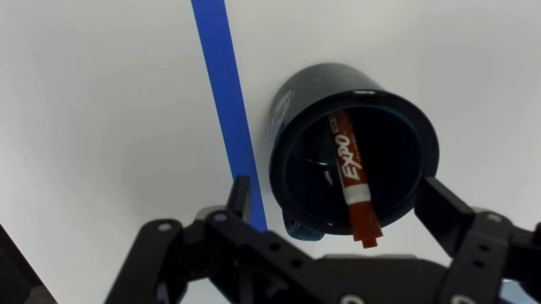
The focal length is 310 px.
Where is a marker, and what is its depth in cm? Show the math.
Location: (353, 169)
Edge pixels: (341, 183), (366, 176)
Size in the image = √((366 − 341)² + (183 − 176)²) = 26 px
True size ≈ 1.7 cm
Distance from the camera = focal length × true size ÷ size in the image = 310 × 1.7 ÷ 26 = 20.3 cm
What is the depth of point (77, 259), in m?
0.336
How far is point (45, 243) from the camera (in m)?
0.324
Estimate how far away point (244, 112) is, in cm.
26.5
